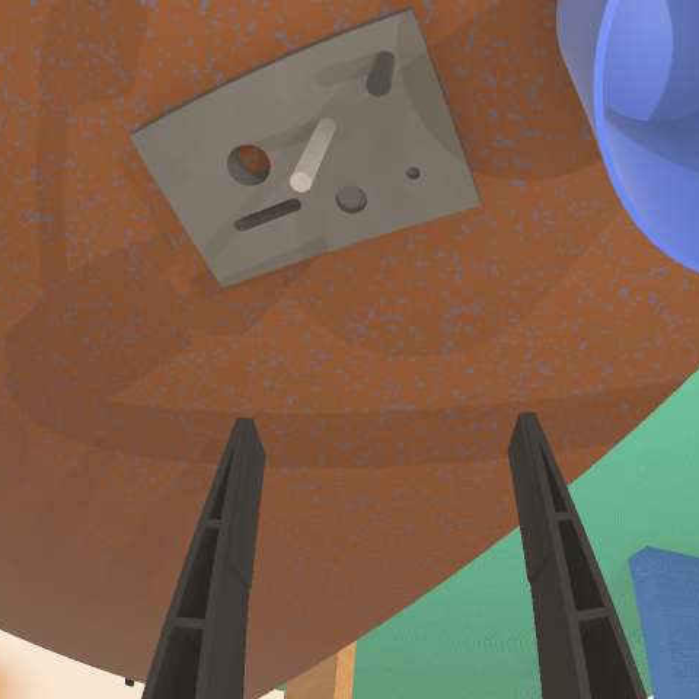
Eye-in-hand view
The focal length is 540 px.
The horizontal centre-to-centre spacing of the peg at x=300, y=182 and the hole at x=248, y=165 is 0.037 m.
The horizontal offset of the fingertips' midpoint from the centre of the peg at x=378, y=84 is 0.062 m.
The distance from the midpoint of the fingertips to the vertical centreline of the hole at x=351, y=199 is 0.021 m.
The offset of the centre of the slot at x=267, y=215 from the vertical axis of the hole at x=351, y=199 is 0.037 m.
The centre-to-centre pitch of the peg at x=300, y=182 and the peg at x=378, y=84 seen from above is 0.034 m.
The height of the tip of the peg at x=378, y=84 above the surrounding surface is 0.039 m.
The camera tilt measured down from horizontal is 48°.
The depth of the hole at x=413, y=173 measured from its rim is 0.005 m.
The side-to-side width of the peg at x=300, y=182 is 0.007 m.
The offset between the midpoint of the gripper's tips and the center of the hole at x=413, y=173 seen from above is 0.017 m.
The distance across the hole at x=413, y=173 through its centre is 0.005 m.
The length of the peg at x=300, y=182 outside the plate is 0.055 m.
